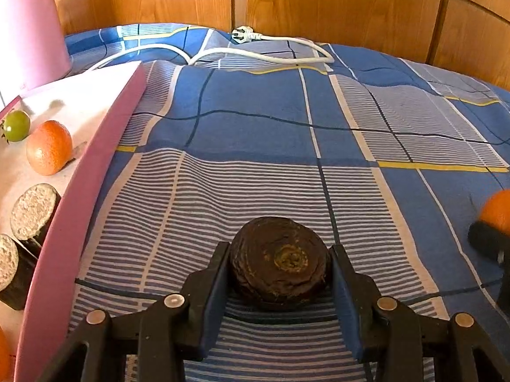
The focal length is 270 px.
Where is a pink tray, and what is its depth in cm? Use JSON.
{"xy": [96, 103], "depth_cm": 21.6}
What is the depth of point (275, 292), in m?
0.092
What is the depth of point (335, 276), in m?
0.096
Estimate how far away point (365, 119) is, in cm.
23.2
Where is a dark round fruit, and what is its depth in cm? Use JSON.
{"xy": [280, 261], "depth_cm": 10.0}
